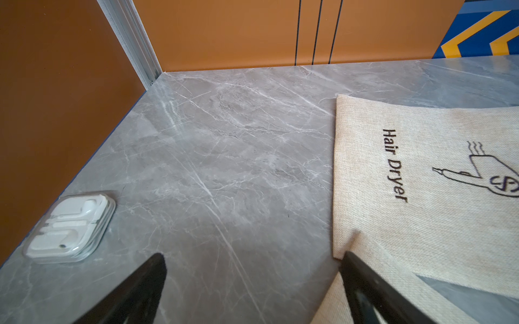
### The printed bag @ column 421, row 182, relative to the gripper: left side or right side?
right

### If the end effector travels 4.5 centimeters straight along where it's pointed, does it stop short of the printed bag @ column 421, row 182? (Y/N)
Y

